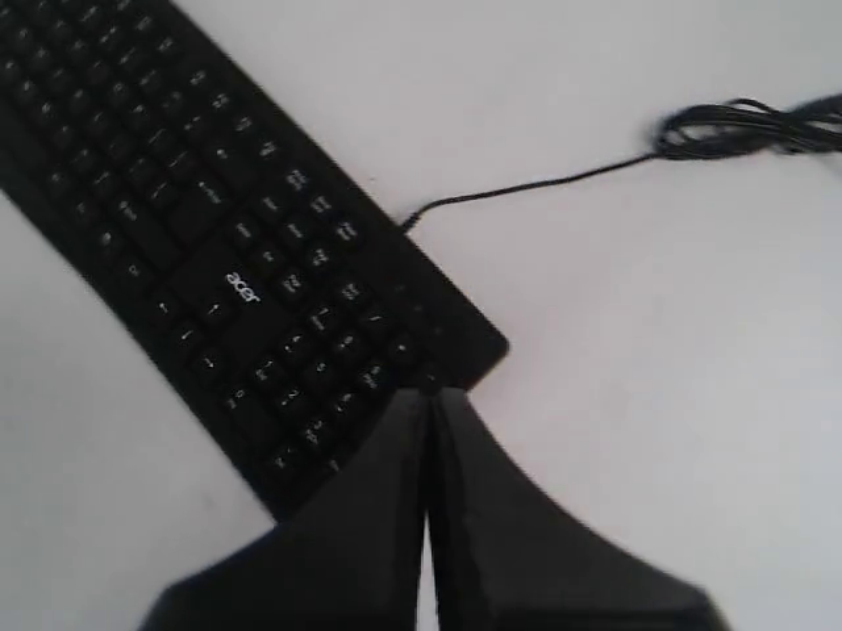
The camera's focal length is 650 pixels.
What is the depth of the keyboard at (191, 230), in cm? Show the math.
Real size: about 13.6 cm
Edges: (106, 301), (306, 135)
Size in the image = sqrt((306 - 106)^2 + (301 - 135)^2) = 260 px
Distance = focal length * real size / size in the image = 650 * 13.6 / 260 = 34.0 cm
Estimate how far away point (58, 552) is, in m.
0.34
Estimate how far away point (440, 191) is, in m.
0.34
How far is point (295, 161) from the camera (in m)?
0.33
